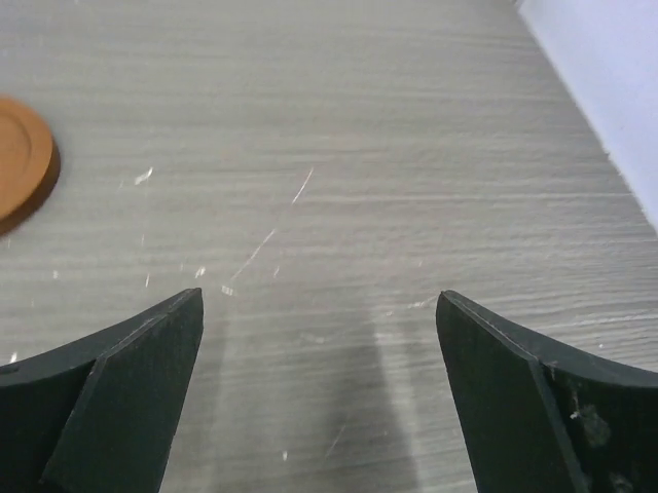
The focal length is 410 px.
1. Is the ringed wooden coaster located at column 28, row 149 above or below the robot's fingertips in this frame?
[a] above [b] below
[a] above
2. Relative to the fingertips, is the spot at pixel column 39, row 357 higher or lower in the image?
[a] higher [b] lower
[b] lower
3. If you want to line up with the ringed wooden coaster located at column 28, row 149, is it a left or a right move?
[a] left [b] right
[a] left
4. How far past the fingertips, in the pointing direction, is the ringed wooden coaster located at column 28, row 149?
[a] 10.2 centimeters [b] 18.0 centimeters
[a] 10.2 centimeters
